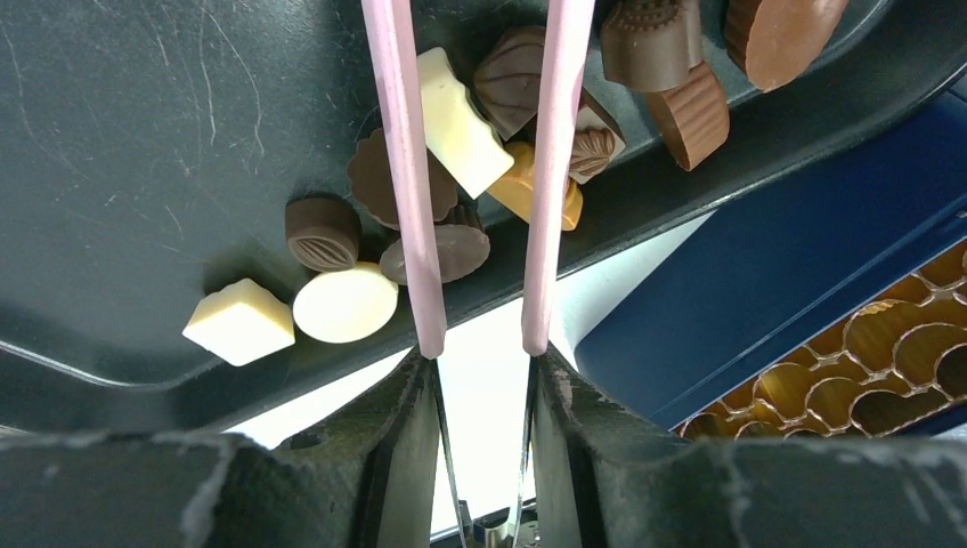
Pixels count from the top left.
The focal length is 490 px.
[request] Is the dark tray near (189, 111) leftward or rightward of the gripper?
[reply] Left.
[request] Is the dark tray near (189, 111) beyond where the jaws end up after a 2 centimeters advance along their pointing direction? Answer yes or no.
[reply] Yes.
